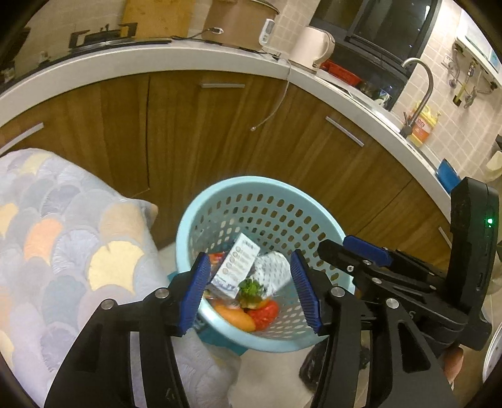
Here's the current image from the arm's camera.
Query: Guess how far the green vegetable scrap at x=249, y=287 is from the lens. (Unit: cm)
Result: 33.2 centimeters
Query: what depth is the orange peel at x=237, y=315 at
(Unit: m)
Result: 0.327 meters
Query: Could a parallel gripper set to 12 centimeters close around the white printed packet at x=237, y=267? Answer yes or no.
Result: Yes
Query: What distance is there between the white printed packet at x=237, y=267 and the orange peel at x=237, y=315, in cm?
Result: 9.7 centimeters
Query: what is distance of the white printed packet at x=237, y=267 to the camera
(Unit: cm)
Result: 35.4 centimeters
